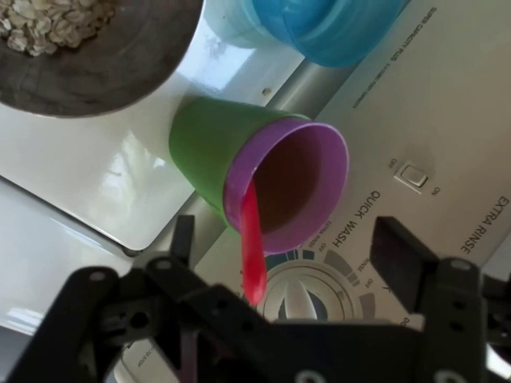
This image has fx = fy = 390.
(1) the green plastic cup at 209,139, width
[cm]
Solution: Something like 6.4 cm.
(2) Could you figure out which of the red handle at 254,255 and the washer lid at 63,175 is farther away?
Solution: The washer lid is further away.
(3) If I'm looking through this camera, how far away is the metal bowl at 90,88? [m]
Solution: 0.185 m from the camera.
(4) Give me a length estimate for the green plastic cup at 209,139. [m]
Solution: Roughly 0.122 m at its longest.
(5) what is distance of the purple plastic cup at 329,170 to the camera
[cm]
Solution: I'd say 23.3 cm.
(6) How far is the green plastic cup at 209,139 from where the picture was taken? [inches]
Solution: 8.8 in.
